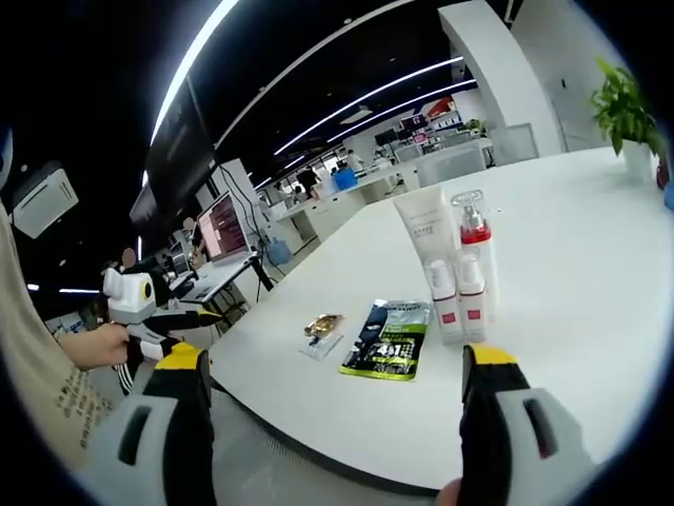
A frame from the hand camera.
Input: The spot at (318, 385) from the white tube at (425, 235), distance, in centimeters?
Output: Roughly 25.2 cm
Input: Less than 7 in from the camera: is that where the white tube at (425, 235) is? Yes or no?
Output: No
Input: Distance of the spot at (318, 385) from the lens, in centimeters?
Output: Roughly 28.1 cm
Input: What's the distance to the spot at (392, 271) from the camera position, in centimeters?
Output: Roughly 48.4 cm
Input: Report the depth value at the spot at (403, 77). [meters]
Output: Roughly 3.372 m
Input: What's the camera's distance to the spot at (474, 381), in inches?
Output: Roughly 2.6 in
